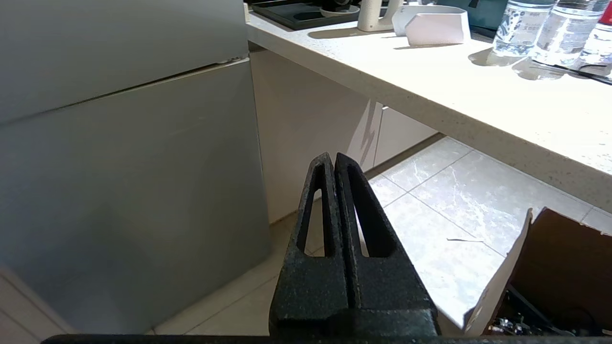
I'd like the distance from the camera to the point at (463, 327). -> 1039 mm.
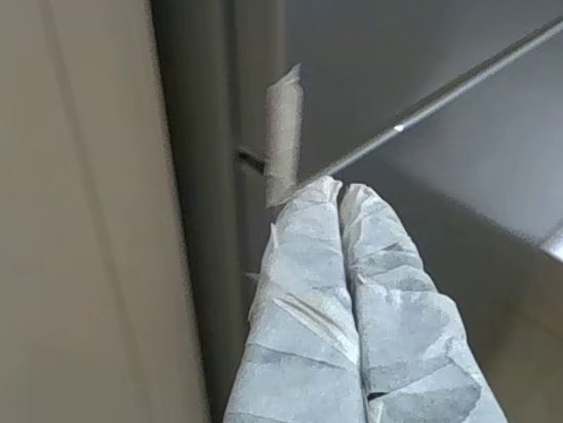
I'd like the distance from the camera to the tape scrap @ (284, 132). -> 474 mm.
